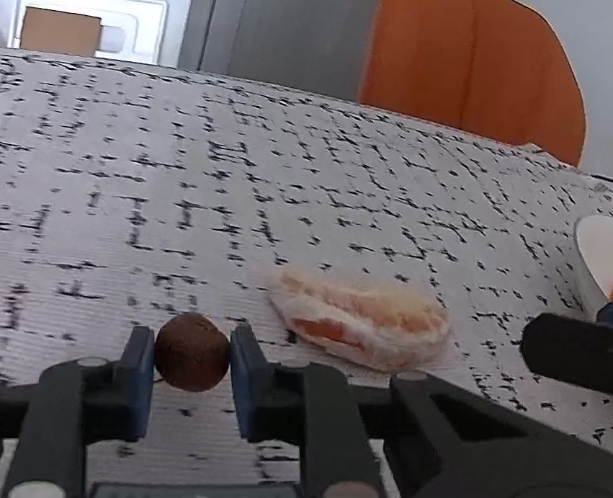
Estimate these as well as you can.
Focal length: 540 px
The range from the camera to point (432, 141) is 47.2 cm.
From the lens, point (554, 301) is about 31.2 cm away.
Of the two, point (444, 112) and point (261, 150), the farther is point (444, 112).
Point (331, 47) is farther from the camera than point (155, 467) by 148.8 cm.
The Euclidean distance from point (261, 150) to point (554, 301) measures 21.2 cm.
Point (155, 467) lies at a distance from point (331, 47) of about 165.2 cm.
